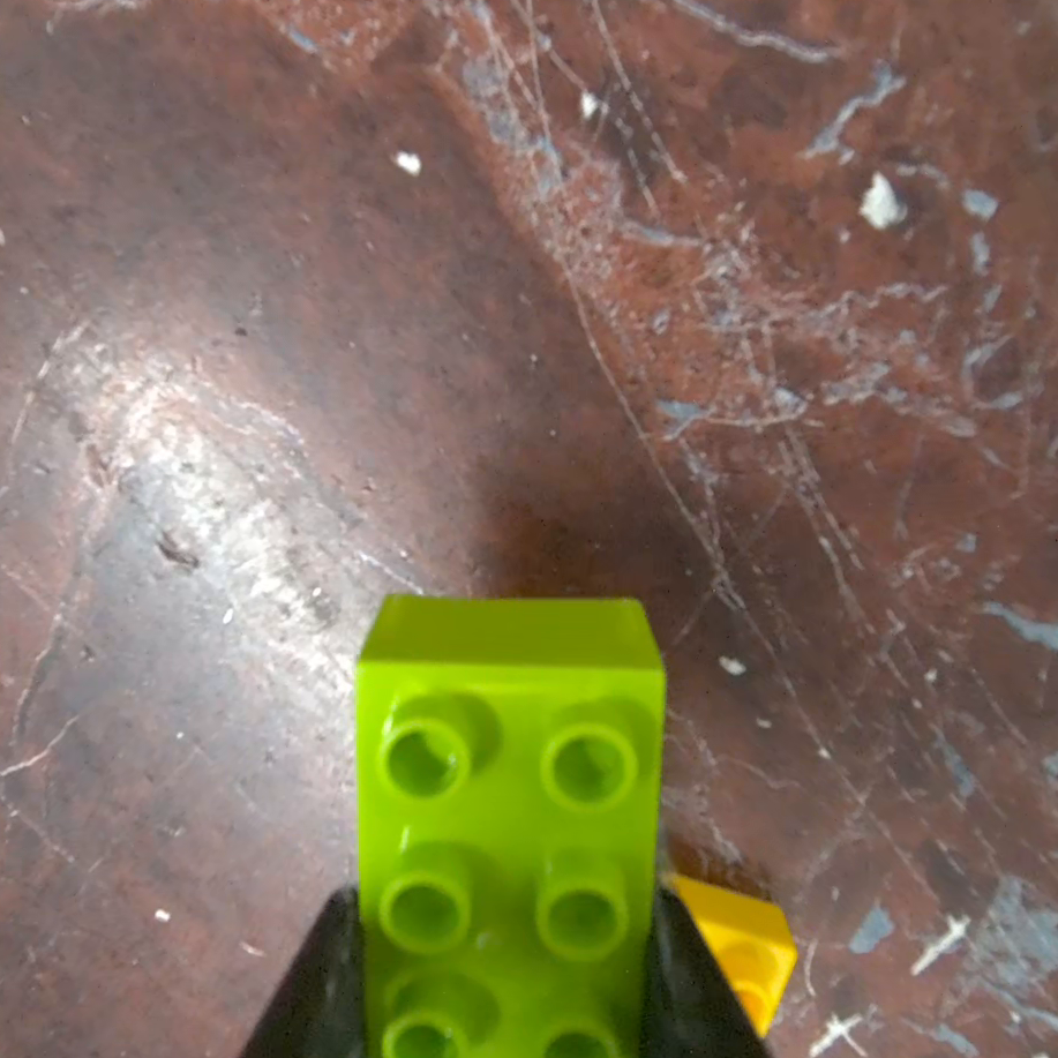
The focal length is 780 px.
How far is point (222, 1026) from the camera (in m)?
0.143
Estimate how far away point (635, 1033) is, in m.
0.083
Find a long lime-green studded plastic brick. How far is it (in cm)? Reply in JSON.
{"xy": [503, 692], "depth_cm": 7.8}
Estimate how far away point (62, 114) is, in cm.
11.1
